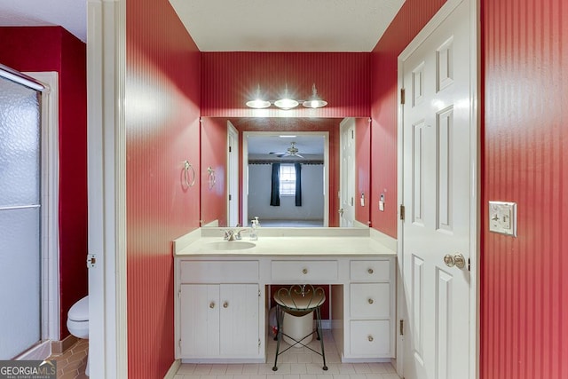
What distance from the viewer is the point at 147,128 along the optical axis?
1.58 metres

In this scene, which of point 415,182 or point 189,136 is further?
point 189,136

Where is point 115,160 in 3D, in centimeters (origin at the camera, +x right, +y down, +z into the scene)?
(-74, -13, 131)

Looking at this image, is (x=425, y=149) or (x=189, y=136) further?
(x=189, y=136)

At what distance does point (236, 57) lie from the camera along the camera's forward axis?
2.47m

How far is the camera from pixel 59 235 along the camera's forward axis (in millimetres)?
2184

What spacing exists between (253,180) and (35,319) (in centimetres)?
188

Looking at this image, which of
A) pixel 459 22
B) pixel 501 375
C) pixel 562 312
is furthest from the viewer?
pixel 459 22

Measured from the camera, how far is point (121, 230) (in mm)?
1342

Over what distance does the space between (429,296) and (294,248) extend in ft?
3.00

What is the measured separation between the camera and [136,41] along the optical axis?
1476 mm

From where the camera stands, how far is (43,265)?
216 cm

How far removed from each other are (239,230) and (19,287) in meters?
1.55

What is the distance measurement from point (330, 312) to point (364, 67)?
6.95 feet

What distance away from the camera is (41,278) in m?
2.16

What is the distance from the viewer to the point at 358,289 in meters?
1.96

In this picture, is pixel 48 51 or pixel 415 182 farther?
pixel 48 51

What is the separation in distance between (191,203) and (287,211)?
31.7 inches

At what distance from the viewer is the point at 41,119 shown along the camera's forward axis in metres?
2.16

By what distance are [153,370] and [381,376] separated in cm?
139

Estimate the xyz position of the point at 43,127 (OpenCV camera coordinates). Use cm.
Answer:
(-176, -45, 216)

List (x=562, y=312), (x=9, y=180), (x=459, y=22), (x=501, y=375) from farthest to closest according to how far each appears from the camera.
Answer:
(x=9, y=180), (x=459, y=22), (x=501, y=375), (x=562, y=312)

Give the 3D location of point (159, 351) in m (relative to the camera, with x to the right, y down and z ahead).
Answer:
(-0.73, 0.95, 1.74)
